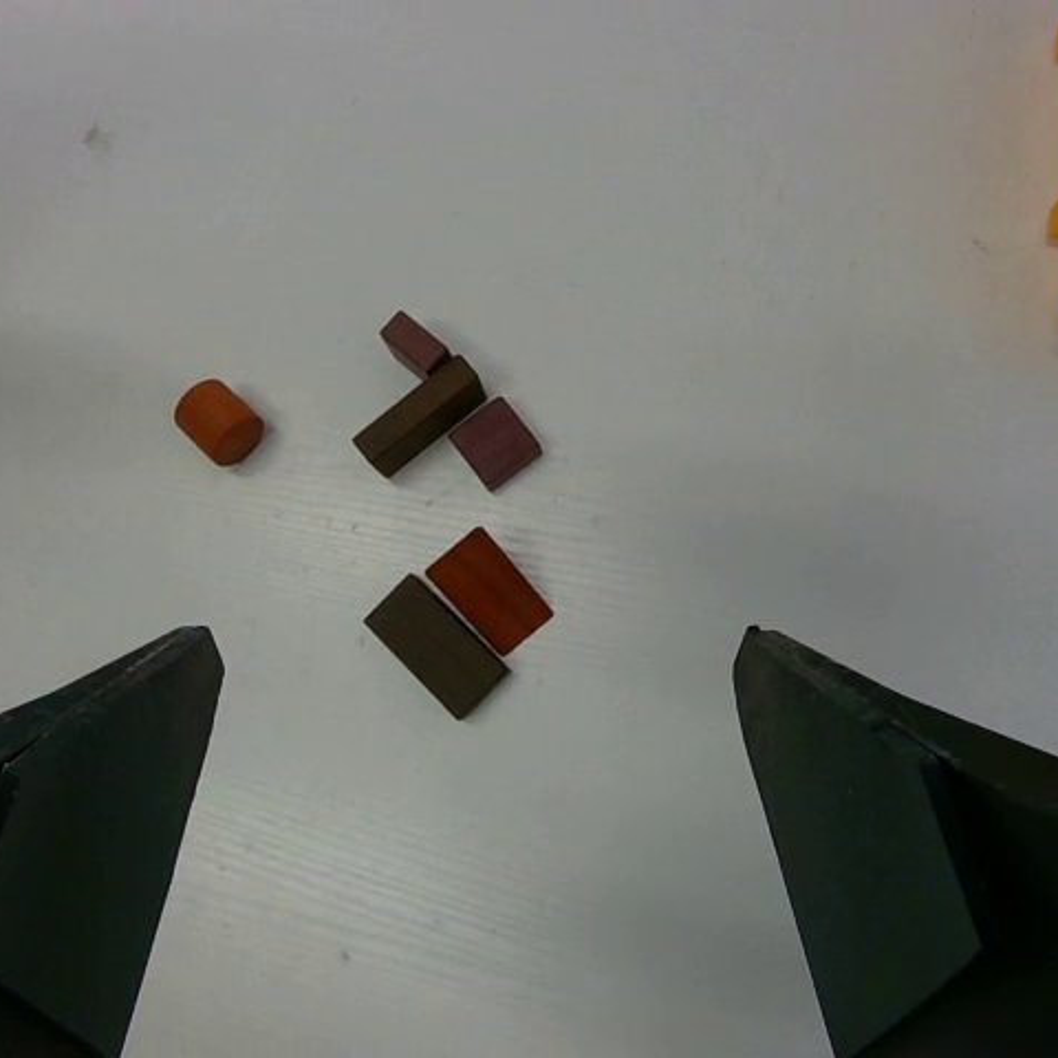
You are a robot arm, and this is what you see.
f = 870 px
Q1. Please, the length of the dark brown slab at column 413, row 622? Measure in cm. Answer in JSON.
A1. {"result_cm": 5.8}

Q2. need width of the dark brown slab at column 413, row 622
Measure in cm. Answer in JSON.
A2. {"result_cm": 3.0}

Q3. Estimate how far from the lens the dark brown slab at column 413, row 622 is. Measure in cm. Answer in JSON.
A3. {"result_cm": 36.7}

